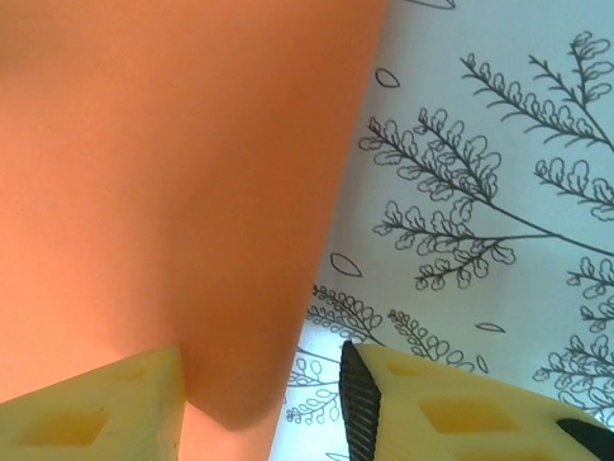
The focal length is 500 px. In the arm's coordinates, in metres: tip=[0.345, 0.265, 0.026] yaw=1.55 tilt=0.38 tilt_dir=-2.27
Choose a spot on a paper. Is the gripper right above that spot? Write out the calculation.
Paper: pixel (167, 129)
Spot straight below the gripper: (282, 335)
Offset right in the picture ≈ -0.023 m
Offset up in the picture ≈ 0.044 m
Picture right, in the arm's axes = (cos(yaw), sin(yaw)) = (cos(1.55), sin(1.55)) = (0.021, 1.000)
Picture up, in the arm's axes = (-sin(yaw), cos(yaw)) = (-1.000, 0.021)
Move = offset right × picture right + offset up × picture up = -0.023 × (0.021, 1.000) + 0.044 × (-1.000, 0.021) = (-0.044, -0.022) m
Target = tip + move = (0.345, 0.265) + (-0.044, -0.022) = (0.301, 0.243) m
Distance to move = √((-0.044)² + (-0.022)²) = 0.049 m
Lined up (within 0.02 m)? 0.049 ≥ 0.02, so no
